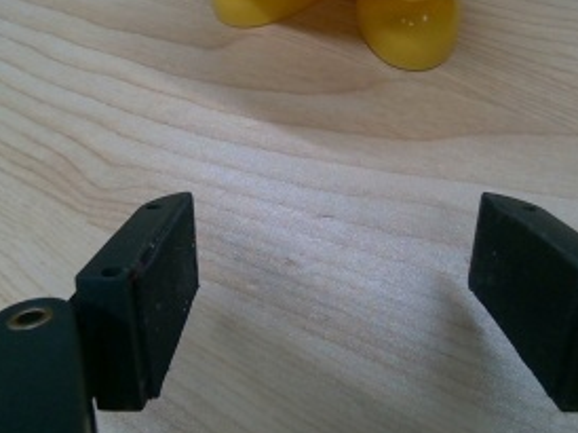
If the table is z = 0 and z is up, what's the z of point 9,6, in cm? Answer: 0.0
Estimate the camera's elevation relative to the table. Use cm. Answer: 11.0
